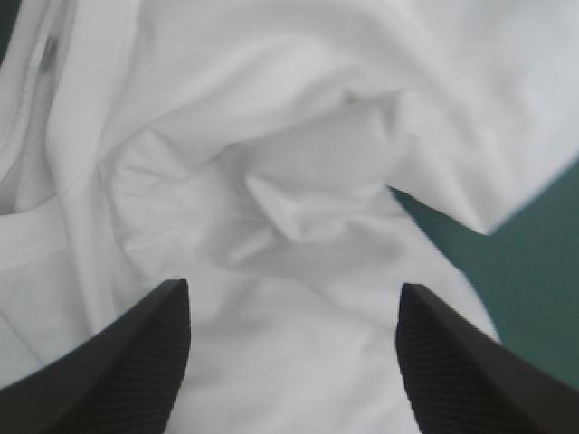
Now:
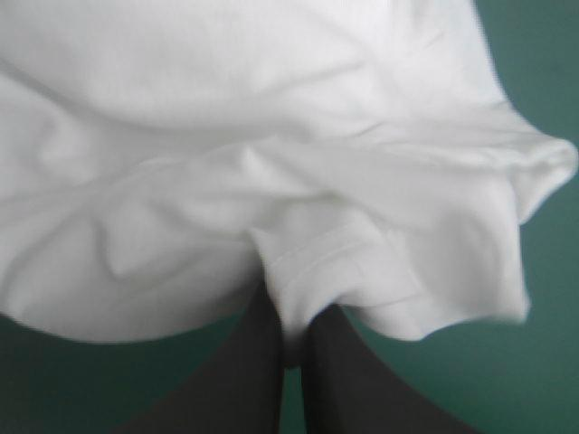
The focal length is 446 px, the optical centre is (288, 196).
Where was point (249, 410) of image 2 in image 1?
on the gripper
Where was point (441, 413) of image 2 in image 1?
on the gripper
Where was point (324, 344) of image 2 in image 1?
on the gripper
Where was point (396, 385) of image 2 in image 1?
on the gripper
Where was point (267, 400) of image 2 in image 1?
on the gripper
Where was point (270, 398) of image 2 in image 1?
on the gripper
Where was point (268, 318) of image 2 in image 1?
on the gripper
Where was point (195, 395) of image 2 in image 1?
on the gripper
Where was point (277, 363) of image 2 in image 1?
on the gripper
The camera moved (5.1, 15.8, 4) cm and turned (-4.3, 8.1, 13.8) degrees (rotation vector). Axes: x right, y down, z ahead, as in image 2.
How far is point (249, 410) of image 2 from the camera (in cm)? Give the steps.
Same point in image 1: it moves with the camera, so can't triangulate
Estimated depth: about 6.4 cm
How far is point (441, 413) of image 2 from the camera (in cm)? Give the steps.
Same point in image 1: it moves with the camera, so can't triangulate
Estimated depth: about 6.5 cm
